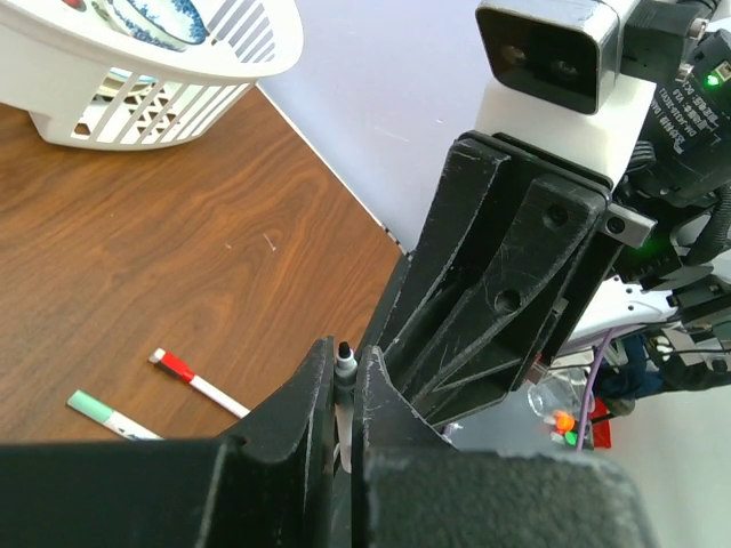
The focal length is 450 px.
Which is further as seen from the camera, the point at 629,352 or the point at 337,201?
the point at 629,352

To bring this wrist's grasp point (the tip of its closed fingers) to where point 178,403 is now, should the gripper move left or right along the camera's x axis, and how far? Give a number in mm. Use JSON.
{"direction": "left", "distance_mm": 161}

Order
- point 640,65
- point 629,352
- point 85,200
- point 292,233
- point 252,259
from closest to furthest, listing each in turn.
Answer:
point 640,65, point 85,200, point 252,259, point 292,233, point 629,352

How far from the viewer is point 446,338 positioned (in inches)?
6.33

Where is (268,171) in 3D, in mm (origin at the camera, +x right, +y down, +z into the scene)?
(-143, -146, 614)

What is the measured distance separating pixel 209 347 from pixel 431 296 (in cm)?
32.3

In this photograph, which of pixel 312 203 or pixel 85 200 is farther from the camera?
pixel 312 203

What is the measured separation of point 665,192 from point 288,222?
1.543 ft

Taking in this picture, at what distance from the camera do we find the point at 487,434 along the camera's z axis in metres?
0.70

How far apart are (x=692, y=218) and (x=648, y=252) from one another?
2.8cm

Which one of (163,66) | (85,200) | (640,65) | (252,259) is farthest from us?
(252,259)

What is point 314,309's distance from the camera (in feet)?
1.84

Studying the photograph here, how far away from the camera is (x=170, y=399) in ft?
1.26

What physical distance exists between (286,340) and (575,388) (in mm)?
684

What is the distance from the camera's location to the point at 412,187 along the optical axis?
770mm

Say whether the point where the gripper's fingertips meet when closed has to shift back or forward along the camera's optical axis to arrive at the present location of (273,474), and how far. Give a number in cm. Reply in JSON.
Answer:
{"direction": "back", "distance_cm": 10.7}

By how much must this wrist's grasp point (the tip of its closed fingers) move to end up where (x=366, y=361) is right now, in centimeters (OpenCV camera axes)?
(0.6, -0.2, -2.9)

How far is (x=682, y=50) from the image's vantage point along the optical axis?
130 mm

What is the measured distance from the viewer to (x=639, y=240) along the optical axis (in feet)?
0.50

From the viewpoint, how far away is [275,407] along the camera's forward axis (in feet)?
0.29

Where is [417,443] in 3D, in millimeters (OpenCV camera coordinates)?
(7, 27, 71)

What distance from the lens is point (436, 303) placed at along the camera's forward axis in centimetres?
17.7

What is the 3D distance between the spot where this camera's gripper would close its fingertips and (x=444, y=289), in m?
0.05

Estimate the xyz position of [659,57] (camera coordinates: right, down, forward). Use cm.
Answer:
(8.6, -6.6, 13.2)

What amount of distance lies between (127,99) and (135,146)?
2.79 inches

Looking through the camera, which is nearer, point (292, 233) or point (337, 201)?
point (292, 233)

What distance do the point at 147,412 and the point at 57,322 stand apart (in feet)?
0.33
